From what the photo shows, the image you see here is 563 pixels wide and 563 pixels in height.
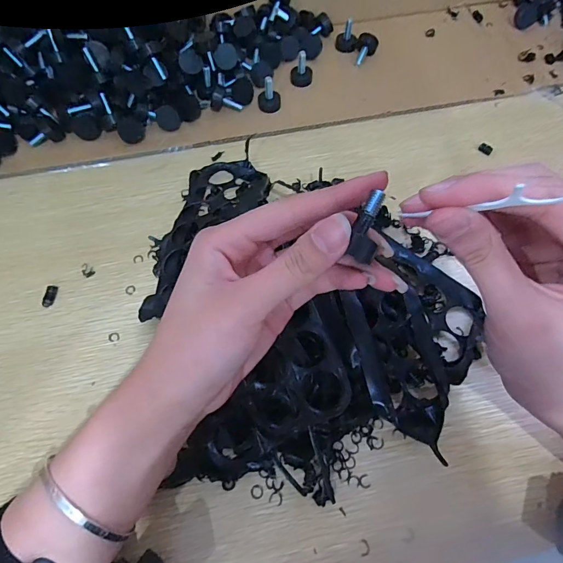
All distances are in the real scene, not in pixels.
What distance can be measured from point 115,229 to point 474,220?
308mm

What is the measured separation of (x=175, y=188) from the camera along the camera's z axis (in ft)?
1.26

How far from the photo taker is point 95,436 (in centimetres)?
18.9

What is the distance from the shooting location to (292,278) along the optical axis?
0.18 meters

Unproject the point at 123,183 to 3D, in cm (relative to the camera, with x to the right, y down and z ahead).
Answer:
(-15.4, -9.6, 39.1)

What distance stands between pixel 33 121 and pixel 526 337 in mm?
462

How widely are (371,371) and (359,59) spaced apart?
0.38m

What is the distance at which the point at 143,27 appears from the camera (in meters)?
0.40

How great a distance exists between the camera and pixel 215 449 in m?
0.25

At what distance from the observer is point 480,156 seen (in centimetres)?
40.8

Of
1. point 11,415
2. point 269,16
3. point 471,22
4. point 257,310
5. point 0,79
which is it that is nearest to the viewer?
point 257,310

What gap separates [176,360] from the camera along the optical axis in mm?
186

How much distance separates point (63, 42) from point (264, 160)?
23.5 cm

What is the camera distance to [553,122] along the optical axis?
437 millimetres

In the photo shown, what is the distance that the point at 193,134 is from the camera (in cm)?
41.9

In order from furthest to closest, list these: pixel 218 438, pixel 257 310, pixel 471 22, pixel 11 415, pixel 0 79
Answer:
pixel 471 22 → pixel 0 79 → pixel 11 415 → pixel 218 438 → pixel 257 310

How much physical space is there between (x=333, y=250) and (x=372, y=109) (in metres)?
0.33

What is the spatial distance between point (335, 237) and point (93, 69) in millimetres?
374

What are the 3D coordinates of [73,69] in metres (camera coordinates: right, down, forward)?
(-0.213, -0.217, 0.408)

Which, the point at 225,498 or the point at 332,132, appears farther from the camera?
the point at 332,132

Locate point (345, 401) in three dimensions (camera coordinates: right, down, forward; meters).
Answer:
(0.041, 0.076, 0.254)

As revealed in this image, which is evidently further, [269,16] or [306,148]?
[269,16]

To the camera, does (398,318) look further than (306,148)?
No
